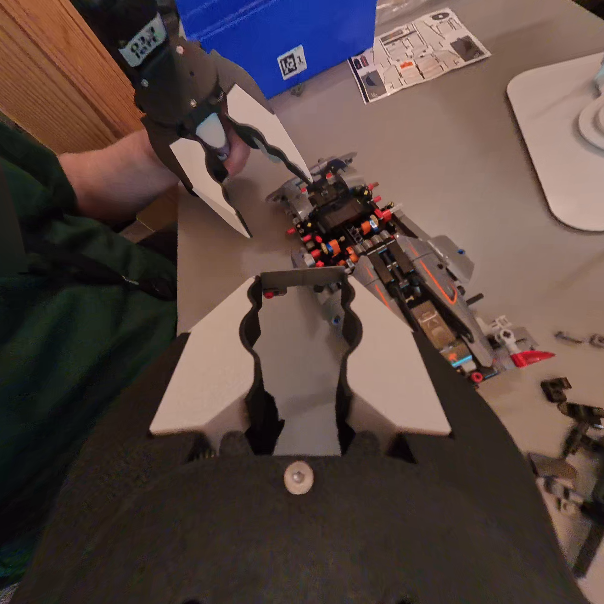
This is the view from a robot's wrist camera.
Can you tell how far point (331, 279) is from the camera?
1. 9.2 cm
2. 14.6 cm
2.
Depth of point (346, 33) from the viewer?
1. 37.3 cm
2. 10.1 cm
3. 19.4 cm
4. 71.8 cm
1.
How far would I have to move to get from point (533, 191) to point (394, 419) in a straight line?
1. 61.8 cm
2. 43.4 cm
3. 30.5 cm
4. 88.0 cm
3.
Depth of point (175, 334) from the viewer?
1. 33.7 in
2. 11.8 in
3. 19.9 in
2.
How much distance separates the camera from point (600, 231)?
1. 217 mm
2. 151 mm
1.
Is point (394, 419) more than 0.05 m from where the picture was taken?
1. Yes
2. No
1.
